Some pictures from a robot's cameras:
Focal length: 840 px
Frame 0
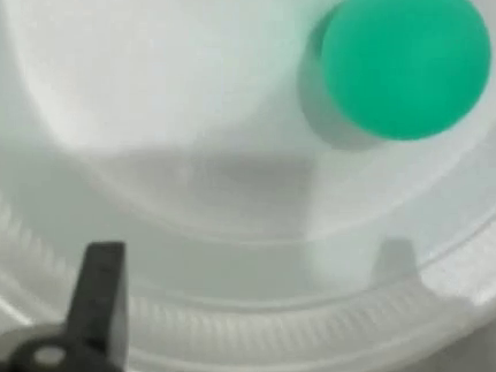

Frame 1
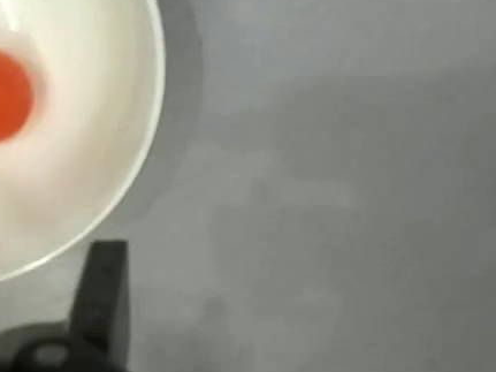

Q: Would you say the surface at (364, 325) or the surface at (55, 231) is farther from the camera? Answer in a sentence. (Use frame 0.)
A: Of the surface at (364, 325) and the surface at (55, 231), the more remote from the camera is the surface at (364, 325).
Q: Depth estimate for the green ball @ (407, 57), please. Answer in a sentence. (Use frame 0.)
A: The scene depth at the green ball @ (407, 57) is 19.7 centimetres.
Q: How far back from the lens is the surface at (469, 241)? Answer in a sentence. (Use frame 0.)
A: The estimated depth of the surface at (469, 241) from the camera is 25.1 centimetres.
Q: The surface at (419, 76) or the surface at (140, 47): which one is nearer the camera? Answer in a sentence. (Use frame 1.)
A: From the camera's viewpoint, the closer of the surface at (419, 76) and the surface at (140, 47) is the surface at (140, 47).
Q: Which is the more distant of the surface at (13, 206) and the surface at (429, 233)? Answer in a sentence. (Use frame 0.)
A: Between the surface at (429, 233) and the surface at (13, 206), the one that lies farther from the camera is the surface at (429, 233).
